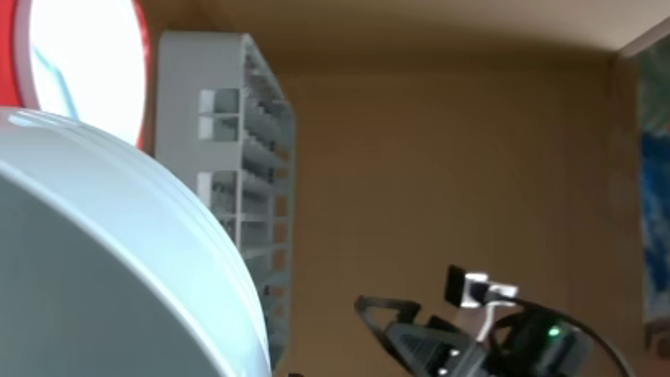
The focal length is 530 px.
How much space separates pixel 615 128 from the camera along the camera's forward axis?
101.1cm

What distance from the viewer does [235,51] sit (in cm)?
60.3

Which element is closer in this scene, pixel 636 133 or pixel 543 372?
pixel 543 372

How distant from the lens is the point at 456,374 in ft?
1.617

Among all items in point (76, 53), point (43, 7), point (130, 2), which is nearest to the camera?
point (43, 7)

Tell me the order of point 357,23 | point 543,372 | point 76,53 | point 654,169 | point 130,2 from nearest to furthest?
point 76,53, point 130,2, point 543,372, point 357,23, point 654,169

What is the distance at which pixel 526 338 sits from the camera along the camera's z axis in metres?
0.559

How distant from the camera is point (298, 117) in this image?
3.533 ft

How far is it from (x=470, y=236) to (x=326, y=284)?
11.34 inches

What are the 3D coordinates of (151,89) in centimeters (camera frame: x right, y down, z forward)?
(-20.8, -11.2, 58.9)

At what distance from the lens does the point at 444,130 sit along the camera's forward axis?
1047 mm

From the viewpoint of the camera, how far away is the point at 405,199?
1.046 m

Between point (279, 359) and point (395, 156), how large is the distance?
1.451 ft

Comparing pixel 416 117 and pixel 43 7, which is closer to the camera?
pixel 43 7

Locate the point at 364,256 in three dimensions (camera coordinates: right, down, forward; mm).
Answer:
(55, 133, 1047)

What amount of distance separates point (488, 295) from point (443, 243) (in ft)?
1.577

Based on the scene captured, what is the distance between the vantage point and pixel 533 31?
91.7cm

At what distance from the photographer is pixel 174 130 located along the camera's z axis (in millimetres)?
599

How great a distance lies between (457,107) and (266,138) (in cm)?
42.0

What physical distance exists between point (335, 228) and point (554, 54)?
503 millimetres

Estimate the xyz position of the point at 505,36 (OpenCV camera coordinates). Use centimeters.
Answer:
(28.2, -25.3, 93.7)

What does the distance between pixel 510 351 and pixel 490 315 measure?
52 millimetres

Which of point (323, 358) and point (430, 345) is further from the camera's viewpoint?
point (323, 358)
